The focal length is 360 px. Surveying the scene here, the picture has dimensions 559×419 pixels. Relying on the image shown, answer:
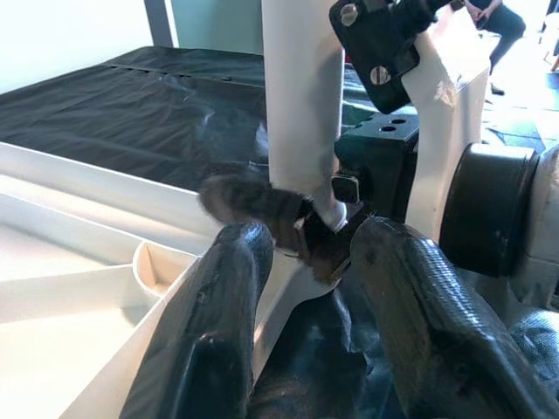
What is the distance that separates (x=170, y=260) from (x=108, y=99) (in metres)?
0.39

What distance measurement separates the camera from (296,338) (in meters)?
0.18

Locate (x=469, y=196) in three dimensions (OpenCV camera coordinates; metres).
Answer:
(0.058, -0.004, 0.110)

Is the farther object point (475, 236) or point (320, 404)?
point (320, 404)

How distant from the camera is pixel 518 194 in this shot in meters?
0.10

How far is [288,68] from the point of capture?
0.461 ft

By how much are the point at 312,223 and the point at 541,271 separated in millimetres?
72

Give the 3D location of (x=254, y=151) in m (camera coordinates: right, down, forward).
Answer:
(-0.026, -0.056, 0.341)

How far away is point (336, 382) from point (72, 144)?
34.9 cm

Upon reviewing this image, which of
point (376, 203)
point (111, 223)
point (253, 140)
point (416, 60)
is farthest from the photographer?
point (253, 140)

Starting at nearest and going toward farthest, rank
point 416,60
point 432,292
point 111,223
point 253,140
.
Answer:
point 432,292 < point 416,60 < point 111,223 < point 253,140

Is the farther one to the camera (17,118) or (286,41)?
(17,118)

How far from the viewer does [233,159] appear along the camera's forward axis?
0.33 m

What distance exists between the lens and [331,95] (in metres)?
0.15

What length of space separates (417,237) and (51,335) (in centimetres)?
19.1

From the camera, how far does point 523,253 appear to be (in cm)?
10.5

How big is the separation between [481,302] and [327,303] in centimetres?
14.6

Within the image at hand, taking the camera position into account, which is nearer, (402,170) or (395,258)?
(395,258)

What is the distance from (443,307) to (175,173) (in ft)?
0.91

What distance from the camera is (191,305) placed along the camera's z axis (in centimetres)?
6.3

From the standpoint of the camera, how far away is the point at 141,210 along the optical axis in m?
0.26

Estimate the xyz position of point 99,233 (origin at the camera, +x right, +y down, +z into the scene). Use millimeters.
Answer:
(-115, 15, 224)

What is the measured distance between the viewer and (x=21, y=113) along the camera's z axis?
0.45 m
